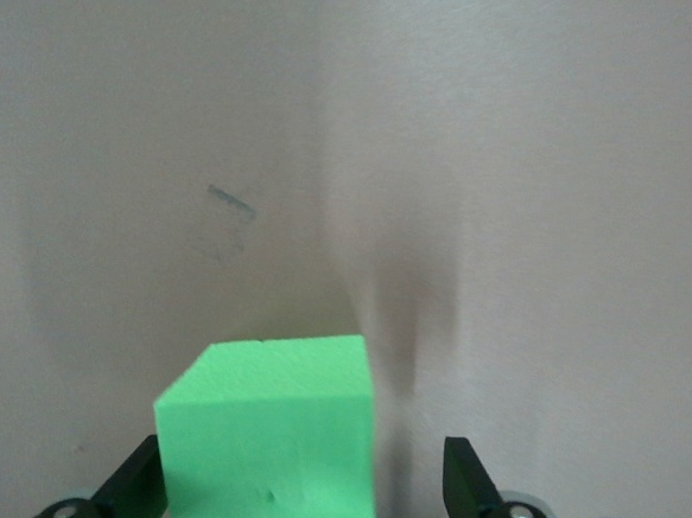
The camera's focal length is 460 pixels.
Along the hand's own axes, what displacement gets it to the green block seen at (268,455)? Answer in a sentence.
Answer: Using the gripper's own axes, the move from the fingertips to the green block seen at (268,455) is 1 cm left, 2 cm up and 4 cm back.
